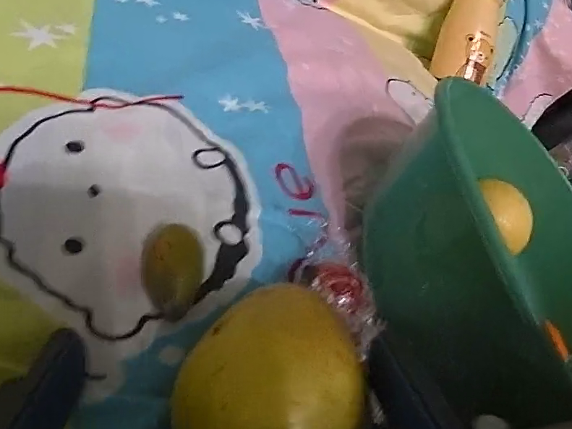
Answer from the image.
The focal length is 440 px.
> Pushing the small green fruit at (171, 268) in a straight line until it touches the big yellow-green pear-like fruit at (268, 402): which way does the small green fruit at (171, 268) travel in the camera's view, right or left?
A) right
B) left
A) right
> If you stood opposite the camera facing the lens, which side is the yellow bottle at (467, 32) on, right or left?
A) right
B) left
B) left
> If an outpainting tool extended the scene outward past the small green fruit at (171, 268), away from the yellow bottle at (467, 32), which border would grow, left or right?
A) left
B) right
A) left
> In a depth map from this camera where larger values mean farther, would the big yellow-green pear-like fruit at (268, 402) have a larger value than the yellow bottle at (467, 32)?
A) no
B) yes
A) no
